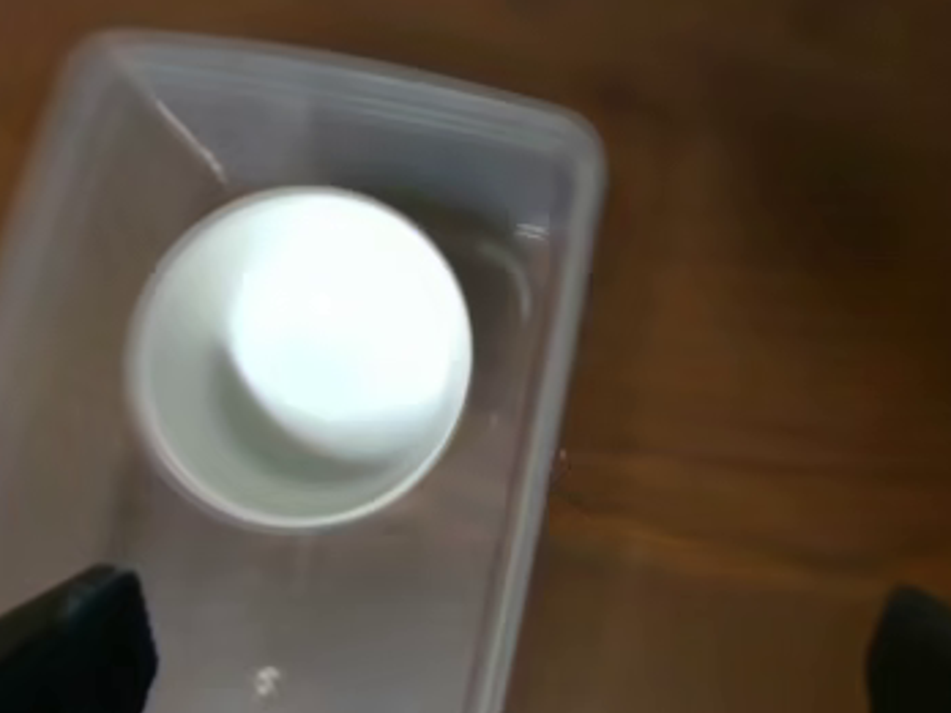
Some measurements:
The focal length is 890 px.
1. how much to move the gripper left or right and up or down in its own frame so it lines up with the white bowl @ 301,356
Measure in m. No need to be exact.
left by 0.08 / down by 0.08
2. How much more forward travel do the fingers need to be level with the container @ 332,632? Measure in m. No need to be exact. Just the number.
0.20
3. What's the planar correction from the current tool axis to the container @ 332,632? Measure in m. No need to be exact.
left by 0.07 / down by 0.19
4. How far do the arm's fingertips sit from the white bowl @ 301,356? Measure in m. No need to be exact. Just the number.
0.25
